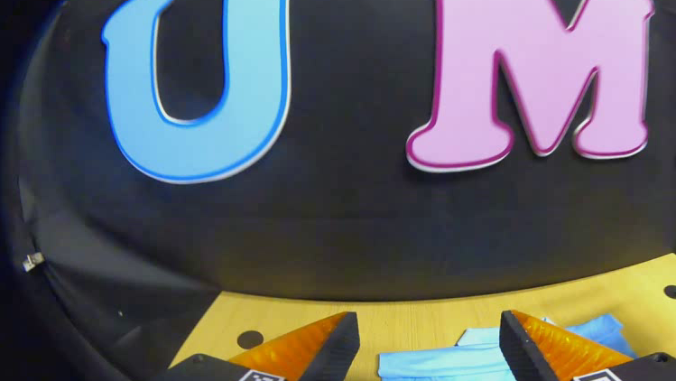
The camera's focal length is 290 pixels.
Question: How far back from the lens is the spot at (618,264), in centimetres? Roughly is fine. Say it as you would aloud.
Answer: thirty-seven centimetres

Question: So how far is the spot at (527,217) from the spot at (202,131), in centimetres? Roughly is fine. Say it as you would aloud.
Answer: forty-three centimetres

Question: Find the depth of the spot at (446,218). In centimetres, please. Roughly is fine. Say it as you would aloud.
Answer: thirty-four centimetres

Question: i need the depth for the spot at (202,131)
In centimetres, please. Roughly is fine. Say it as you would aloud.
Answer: thirty-one centimetres

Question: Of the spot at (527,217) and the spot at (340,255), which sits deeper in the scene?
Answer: the spot at (340,255)

